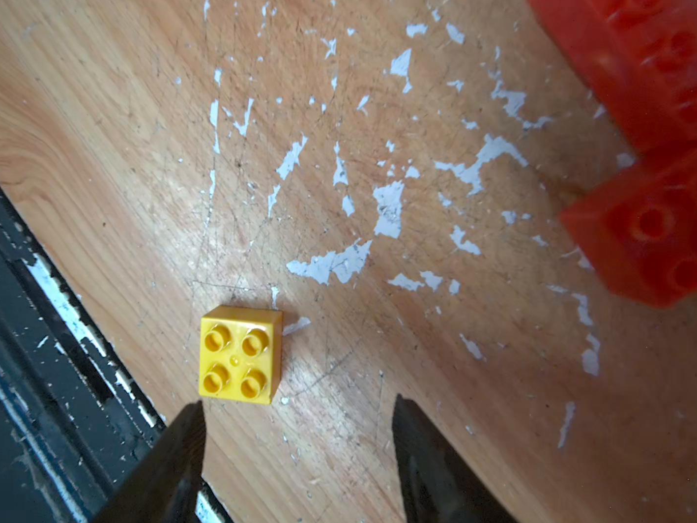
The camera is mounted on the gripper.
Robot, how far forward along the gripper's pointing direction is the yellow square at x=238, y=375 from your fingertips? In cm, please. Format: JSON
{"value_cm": 3.6}
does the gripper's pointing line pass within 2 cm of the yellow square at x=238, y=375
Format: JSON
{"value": false}
